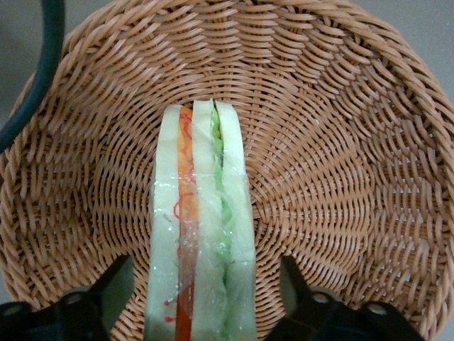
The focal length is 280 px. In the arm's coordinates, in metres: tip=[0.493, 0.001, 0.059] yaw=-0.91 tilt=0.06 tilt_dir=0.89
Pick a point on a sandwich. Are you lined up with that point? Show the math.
Sandwich: pixel (200, 234)
Going straight down, the gripper lands at: (208, 262)
Offset right in the image ≈ -0.001 m
Offset up in the image ≈ 0.028 m
Image right, in the arm's axes = (cos(yaw), sin(yaw)) = (cos(-0.91), sin(-0.91)) = (0.614, -0.790)
Image up, in the arm's axes = (-sin(yaw), cos(yaw)) = (0.790, 0.614)
Move = offset right · image right + offset up · image up = -0.001 · (0.614, -0.790) + 0.028 · (0.790, 0.614) = (0.022, 0.018) m
Goal = tip + move = (0.493, 0.001) + (0.022, 0.018) = (0.515, 0.019) m
Distance to move = √(0.022² + 0.018²) = 0.028 m
Lined up (within 0.02 m)? 0.028 ≥ 0.02, so no
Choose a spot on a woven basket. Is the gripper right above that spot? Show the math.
Woven basket: pixel (340, 142)
Going straight down, the gripper lands at: (208, 262)
Offset right in the image ≈ 0.093 m
Offset up in the image ≈ 0.071 m
Image right, in the arm's axes = (cos(yaw), sin(yaw)) = (cos(-0.91), sin(-0.91)) = (0.614, -0.790)
Image up, in the arm's axes = (-sin(yaw), cos(yaw)) = (0.790, 0.614)
Move = offset right · image right + offset up · image up = 0.093 · (0.614, -0.790) + 0.071 · (0.790, 0.614) = (0.113, -0.030) m
Goal = tip + move = (0.493, 0.001) + (0.113, -0.030) = (0.606, -0.029) m
Distance to move = √(0.113² + (-0.030)²) = 0.117 m
Lined up (within 0.02 m)? 0.117 ≥ 0.02, so no
